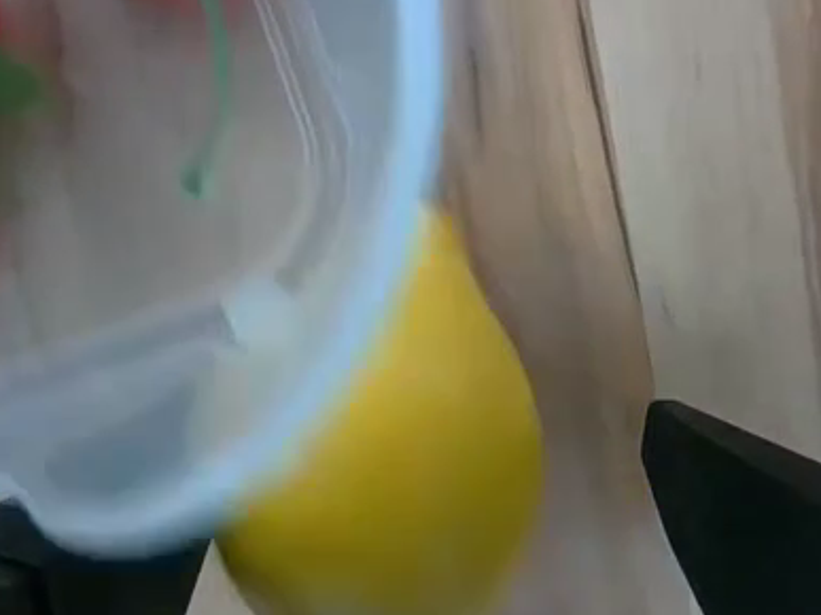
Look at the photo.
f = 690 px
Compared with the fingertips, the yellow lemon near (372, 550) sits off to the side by 0.5 inches left.
